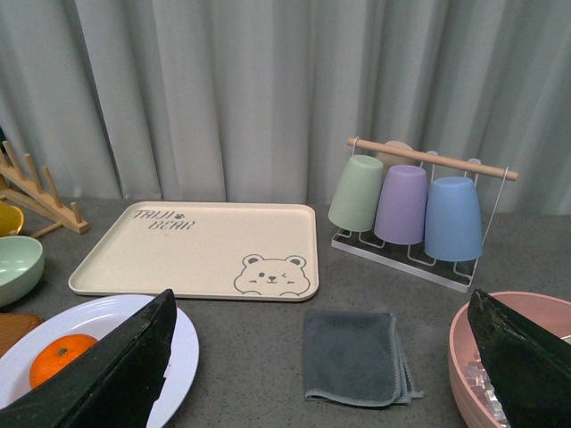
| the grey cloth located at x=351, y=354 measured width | 12.4 cm. |
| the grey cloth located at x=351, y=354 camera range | 42.9 cm. |
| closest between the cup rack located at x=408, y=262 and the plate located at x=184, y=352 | The plate. |
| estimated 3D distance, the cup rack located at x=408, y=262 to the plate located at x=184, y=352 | 37.9 cm. |
